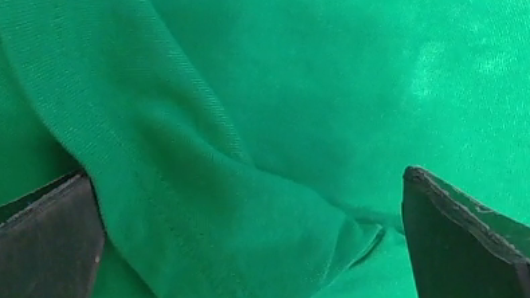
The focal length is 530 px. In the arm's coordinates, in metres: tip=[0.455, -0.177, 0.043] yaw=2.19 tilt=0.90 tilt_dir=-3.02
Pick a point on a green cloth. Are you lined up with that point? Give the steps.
Green cloth: at (247, 3)
Going straight down, the gripper lands at: (238, 167)
Error right in the image ≈ 0.008 m
Error up in the image ≈ 0.049 m
Image right, in the arm's axes = (cos(yaw), sin(yaw)) = (cos(2.19), sin(2.19)) = (-0.580, 0.814)
Image up, in the arm's axes = (-sin(yaw), cos(yaw)) = (-0.814, -0.580)
Move = error right · image right + error up · image up = 0.008 · (-0.580, 0.814) + 0.049 · (-0.814, -0.580) = (-0.045, -0.022) m
New position = tip + move = (0.455, -0.177) + (-0.045, -0.022) = (0.410, -0.199) m
Distance to move = √((-0.045)² + (-0.022)²) = 0.050 m
Lined up (within 0.02 m)? 0.050 ≥ 0.02, so no
